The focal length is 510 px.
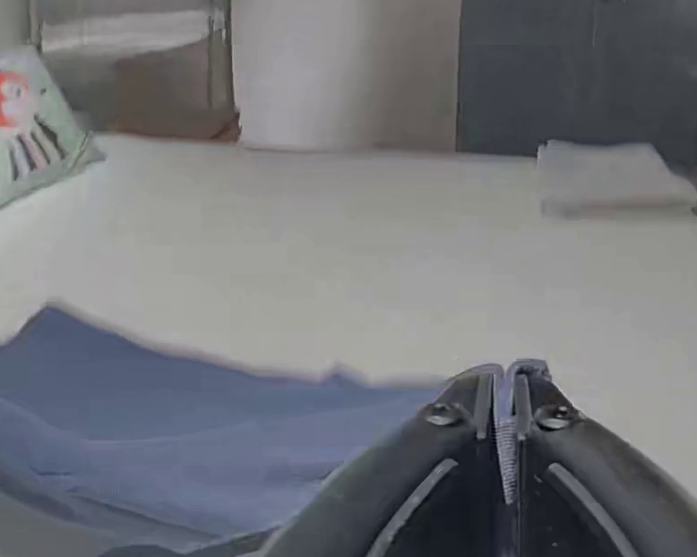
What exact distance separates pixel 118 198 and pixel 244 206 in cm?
31.3

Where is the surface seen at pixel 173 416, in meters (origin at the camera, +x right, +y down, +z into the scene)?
(-0.171, 0.134, 0.474)

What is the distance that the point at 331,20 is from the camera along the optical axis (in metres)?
2.606

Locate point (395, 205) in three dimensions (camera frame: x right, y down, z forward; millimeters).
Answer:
(89, -139, 973)

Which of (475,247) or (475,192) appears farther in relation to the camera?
(475,192)

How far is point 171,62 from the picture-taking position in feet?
7.725

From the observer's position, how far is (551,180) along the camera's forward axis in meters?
0.940

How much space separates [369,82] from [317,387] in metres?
2.484

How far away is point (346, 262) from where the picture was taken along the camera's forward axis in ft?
2.607

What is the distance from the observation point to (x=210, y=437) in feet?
1.460

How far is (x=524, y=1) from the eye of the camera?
7.404 ft

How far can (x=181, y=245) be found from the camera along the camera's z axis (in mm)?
866

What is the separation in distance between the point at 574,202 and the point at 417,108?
2.041 metres

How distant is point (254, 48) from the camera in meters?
2.819

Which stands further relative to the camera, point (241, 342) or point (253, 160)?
point (253, 160)

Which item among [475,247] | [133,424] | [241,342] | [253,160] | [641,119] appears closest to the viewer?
[133,424]

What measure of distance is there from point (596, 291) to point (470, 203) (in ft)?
1.176

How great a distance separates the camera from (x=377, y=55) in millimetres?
2636

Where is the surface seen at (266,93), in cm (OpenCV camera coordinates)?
(-53.1, -106.3, 293.3)

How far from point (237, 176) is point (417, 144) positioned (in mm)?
1874

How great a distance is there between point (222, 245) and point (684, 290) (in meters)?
0.735

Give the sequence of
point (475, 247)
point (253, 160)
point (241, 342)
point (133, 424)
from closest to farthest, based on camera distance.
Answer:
point (133, 424)
point (241, 342)
point (475, 247)
point (253, 160)

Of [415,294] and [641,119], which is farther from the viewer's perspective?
[641,119]
